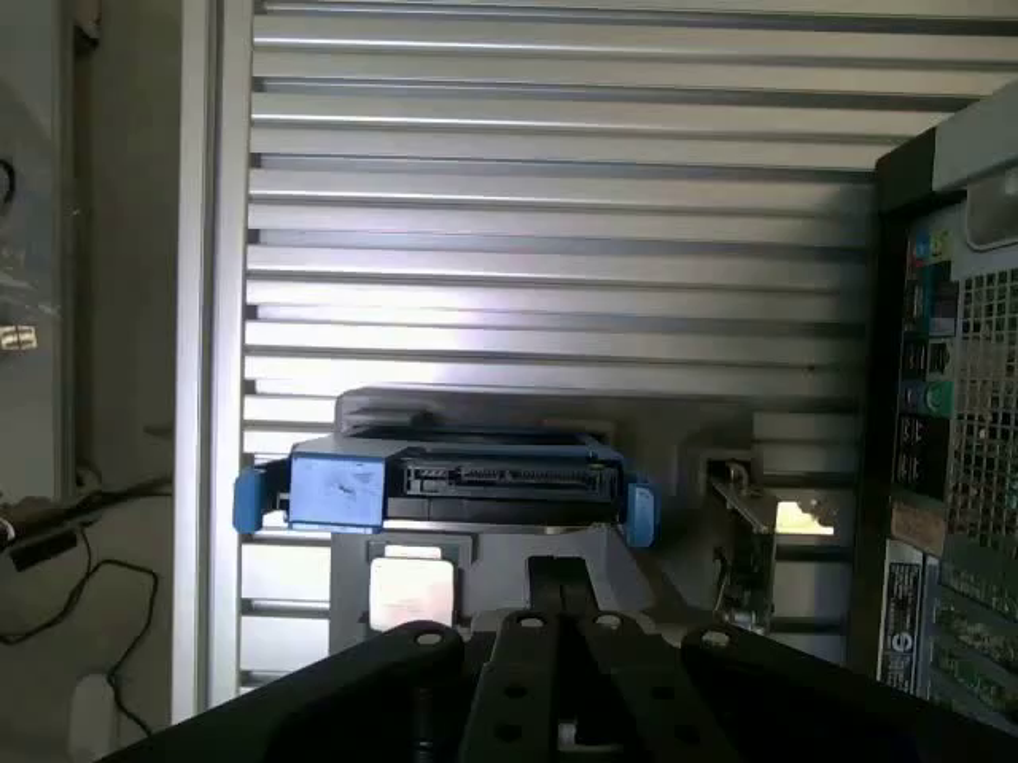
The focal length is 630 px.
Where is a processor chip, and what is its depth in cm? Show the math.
Location: (409, 585)
Endpoints: (369, 594), (454, 594)
Apparent span = 454 − 369 = 85 px
Real span ≈ 4.2 cm
Depth = focal length × real span ÷ apparent span = 630 × 4.2 ÷ 85 = 31.1 cm
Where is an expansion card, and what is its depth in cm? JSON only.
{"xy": [745, 525], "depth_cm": 26.3}
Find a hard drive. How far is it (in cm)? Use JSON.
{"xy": [476, 477], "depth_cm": 17.7}
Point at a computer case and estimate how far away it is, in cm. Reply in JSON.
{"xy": [955, 477], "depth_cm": 26.3}
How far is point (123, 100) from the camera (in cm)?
115.0
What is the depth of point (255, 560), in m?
0.34
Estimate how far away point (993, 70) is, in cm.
31.6
